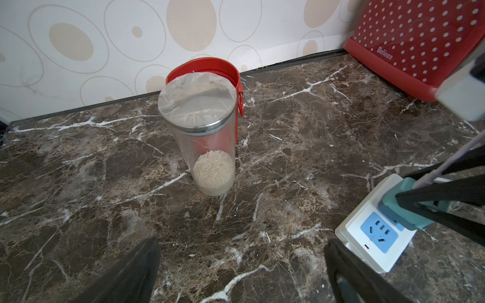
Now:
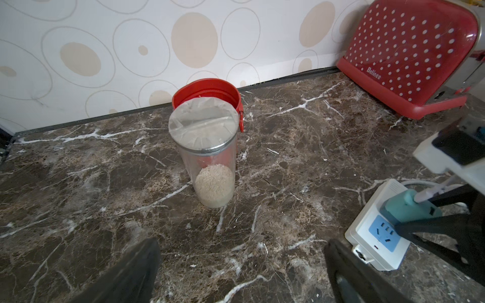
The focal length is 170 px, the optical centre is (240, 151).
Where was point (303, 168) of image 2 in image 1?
[308, 154]
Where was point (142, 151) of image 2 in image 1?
[139, 138]
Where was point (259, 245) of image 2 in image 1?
[261, 234]
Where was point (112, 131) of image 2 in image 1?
[107, 119]
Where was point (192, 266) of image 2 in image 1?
[191, 255]
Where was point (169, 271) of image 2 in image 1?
[167, 261]
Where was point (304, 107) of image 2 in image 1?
[309, 91]
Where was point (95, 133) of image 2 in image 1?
[91, 121]
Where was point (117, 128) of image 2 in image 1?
[113, 115]
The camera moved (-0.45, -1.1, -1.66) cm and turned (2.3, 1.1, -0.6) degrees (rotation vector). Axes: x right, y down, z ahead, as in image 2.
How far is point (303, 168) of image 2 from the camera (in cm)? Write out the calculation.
Same point in image 1: (308, 154)
Lens distortion: small
Corrected for the turn = (308, 154) rotated by (-2.3, -1.1, 0.6) degrees = (304, 161)
Shift in y = 161 − 168 = -7 px, too small to triangulate
Depth by eye ≈ 32.5 cm
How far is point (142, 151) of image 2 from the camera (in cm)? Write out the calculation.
Same point in image 1: (139, 138)
Lens distortion: small
Corrected for the turn = (139, 138) rotated by (-2.3, -1.1, 0.6) degrees = (135, 144)
Shift in x = 135 − 142 = -7 px, too small to triangulate
Depth by eye ≈ 33.2 cm
